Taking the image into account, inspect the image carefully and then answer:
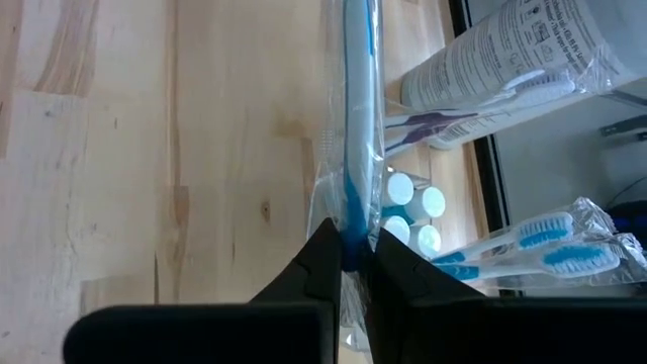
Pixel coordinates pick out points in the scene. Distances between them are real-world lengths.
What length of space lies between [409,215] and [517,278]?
74 millimetres

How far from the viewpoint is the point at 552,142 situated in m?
2.08

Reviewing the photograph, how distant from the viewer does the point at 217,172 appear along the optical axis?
26.7 centimetres

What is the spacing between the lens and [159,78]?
0.26 m

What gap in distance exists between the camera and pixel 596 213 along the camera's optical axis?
0.17 metres

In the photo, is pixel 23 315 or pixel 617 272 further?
pixel 23 315

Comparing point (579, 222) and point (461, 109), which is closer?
point (579, 222)

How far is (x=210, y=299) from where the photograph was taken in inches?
9.62

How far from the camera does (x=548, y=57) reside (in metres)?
0.24

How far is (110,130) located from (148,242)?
0.09 m

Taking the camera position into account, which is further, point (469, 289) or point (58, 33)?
point (58, 33)

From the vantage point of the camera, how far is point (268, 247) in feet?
0.89

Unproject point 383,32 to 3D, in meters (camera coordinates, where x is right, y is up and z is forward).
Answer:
(0.072, 0.171, 0.382)

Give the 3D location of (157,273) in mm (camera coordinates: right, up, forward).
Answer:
(-117, -67, 232)

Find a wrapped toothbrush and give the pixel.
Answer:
(356, 120)

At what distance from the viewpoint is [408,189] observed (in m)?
0.23

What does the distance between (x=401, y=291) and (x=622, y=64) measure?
26.4 cm

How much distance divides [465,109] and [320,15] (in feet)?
0.65
